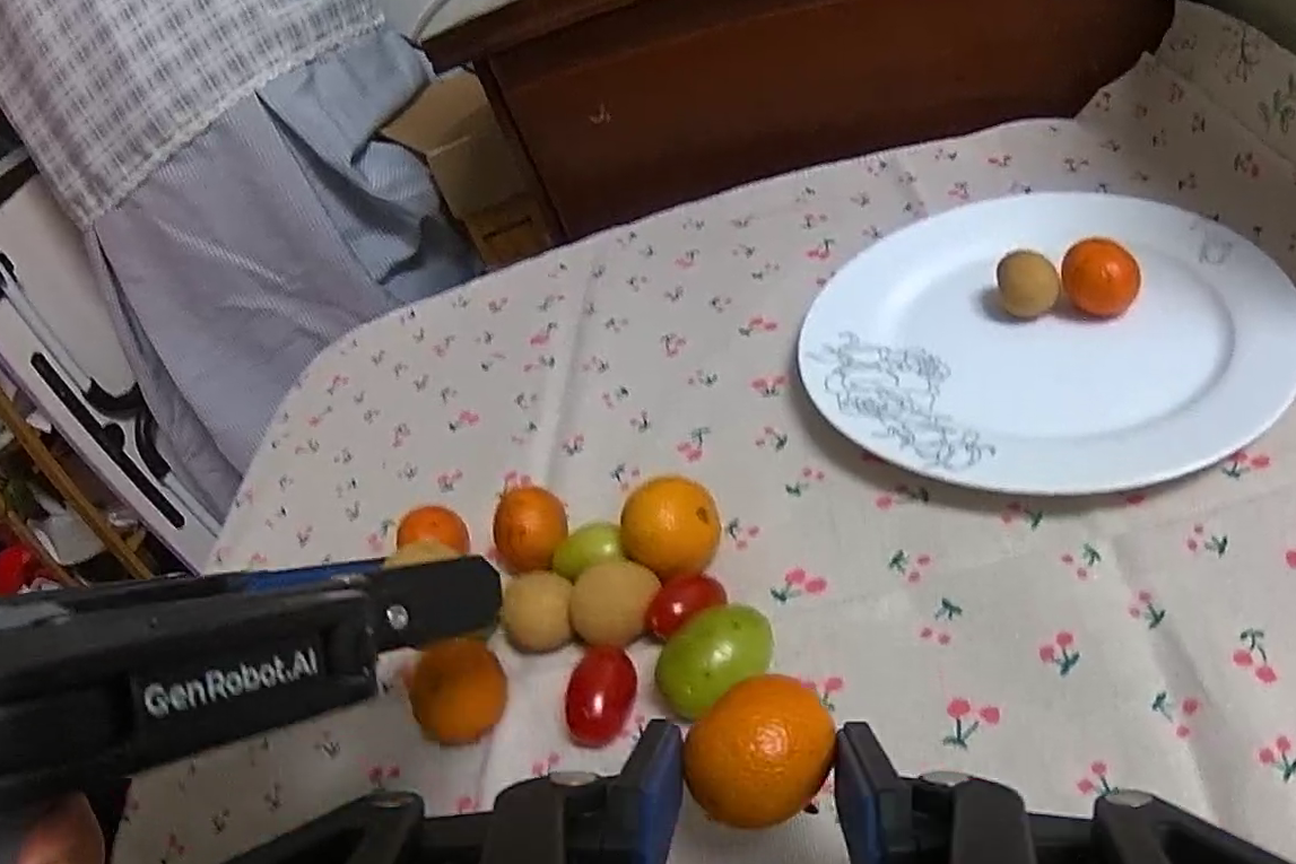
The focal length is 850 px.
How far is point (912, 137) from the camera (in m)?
0.484
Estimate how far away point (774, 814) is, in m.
0.138
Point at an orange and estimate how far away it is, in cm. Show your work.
Pixel: (762, 750)
Edge pixels: (703, 810), (817, 697)
Size in pixels = sqrt((817 - 703)^2 + (810 - 697)^2) = 161 px
True size ≈ 2.8 cm
Depth = focal length * true size / size in pixels = 850 * 2.8 / 161 = 14.8 cm
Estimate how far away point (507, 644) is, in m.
0.284
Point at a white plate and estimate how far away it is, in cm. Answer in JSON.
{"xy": [912, 357], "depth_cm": 32.4}
